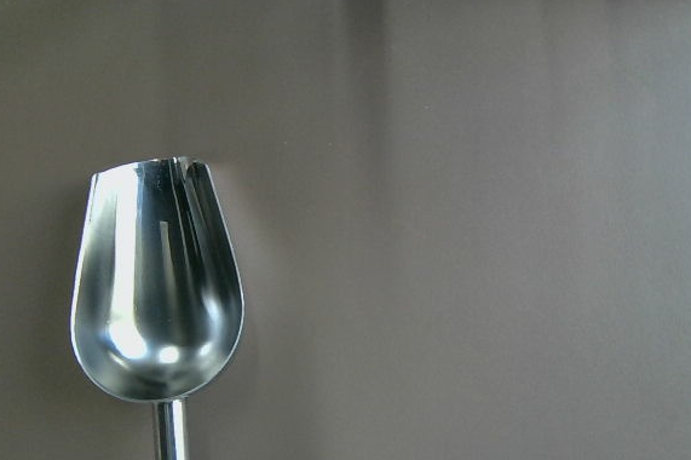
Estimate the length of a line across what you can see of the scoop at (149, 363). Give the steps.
Real size ≈ 7.8 cm
Opposite edges: (76, 354), (220, 372)
Size in the image = sqrt((220 - 76)^2 + (372 - 354)^2) = 145 px
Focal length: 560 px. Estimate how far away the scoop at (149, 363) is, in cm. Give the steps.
Distance from the camera = focal length * real size / size in the image = 560 * 7.8 / 145 = 30.1 cm
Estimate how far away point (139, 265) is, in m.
0.329
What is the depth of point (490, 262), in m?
0.350
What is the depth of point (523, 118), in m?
0.348
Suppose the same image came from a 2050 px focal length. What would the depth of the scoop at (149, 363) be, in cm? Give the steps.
Distance from the camera = focal length * real size / size in the image = 2050 * 7.8 / 145 = 110.3 cm
